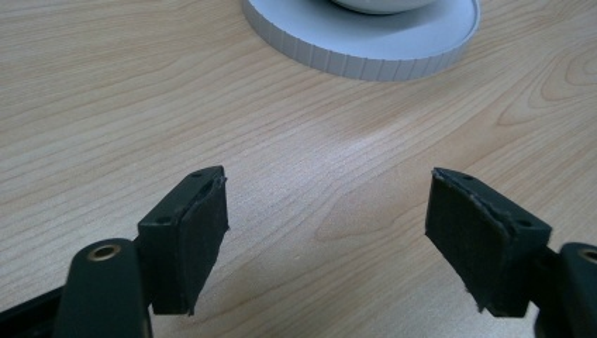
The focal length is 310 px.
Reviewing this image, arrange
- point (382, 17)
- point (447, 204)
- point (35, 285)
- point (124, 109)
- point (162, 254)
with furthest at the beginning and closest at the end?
point (382, 17) > point (124, 109) > point (35, 285) > point (447, 204) > point (162, 254)

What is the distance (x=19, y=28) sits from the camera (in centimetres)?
17.4

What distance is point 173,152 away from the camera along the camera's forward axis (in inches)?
5.60

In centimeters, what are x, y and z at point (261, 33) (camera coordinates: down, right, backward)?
(-8.4, -2.2, -18.9)

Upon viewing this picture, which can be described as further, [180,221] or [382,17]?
[382,17]

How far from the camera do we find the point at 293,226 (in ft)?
0.423

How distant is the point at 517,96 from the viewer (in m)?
0.187

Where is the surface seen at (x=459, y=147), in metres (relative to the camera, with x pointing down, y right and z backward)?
(-0.011, 0.086, -0.161)

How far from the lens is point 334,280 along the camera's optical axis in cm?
11.9

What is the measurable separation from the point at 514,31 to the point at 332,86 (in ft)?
0.528

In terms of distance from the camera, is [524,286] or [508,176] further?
[508,176]

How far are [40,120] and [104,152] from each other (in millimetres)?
38

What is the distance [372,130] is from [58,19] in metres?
0.198

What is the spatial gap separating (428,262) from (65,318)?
12.1cm

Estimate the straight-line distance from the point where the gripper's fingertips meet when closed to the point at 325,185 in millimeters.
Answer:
29

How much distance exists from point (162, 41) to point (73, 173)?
0.310 ft

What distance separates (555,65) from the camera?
0.209 meters

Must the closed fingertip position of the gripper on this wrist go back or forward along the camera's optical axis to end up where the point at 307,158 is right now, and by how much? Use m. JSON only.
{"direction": "forward", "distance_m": 0.035}

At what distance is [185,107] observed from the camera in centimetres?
15.7

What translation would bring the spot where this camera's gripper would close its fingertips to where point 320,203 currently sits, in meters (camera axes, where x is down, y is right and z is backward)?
(0.009, 0.000, -0.023)

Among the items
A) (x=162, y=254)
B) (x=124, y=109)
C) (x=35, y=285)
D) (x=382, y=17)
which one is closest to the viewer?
(x=162, y=254)

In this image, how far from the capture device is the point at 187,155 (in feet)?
0.467

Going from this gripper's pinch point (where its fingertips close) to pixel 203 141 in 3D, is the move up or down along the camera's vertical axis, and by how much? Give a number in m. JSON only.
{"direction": "up", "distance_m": 0.020}

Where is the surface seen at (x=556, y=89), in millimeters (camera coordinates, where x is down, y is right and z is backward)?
(-51, 168, -195)

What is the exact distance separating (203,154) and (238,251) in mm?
50

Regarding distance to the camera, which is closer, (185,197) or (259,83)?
(185,197)

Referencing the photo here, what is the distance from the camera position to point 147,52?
176 millimetres
